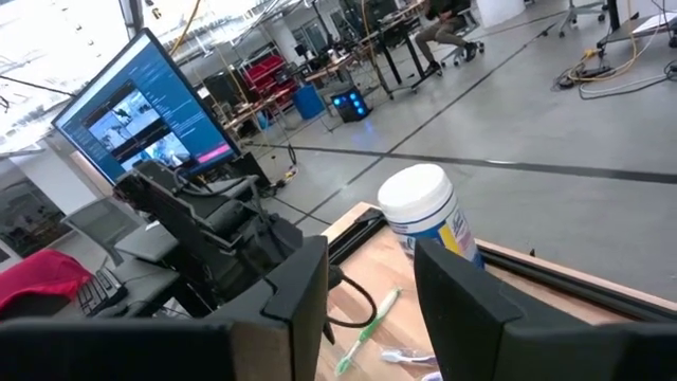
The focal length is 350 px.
Q: Would moving the gripper 500 millimeters in its pointing direction leave it still before the white Lysol wipes canister? Write 1 for yes and 0 for no.
A: 0
Q: Is the white Lysol wipes canister right of the gripper or left of it?
A: Right.
